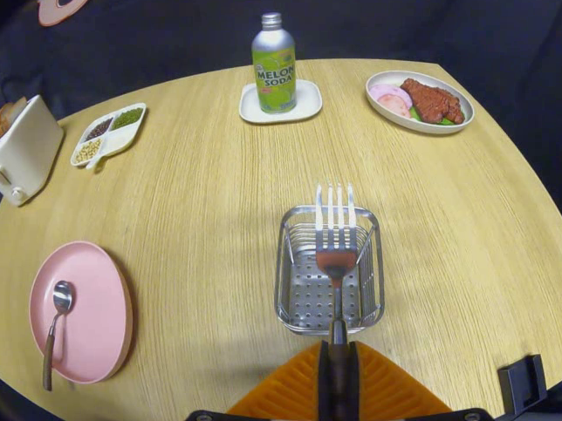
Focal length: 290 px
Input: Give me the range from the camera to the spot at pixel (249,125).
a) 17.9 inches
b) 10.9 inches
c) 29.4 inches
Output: a) 17.9 inches
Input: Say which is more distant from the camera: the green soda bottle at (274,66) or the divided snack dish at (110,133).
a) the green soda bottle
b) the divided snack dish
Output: b) the divided snack dish
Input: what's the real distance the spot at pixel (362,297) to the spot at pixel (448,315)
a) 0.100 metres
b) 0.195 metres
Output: a) 0.100 metres
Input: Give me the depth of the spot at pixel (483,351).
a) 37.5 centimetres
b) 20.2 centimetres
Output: b) 20.2 centimetres
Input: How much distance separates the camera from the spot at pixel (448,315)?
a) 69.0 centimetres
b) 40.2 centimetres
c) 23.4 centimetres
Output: c) 23.4 centimetres
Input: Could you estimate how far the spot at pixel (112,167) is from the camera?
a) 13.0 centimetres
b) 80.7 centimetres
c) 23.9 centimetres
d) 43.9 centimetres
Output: d) 43.9 centimetres
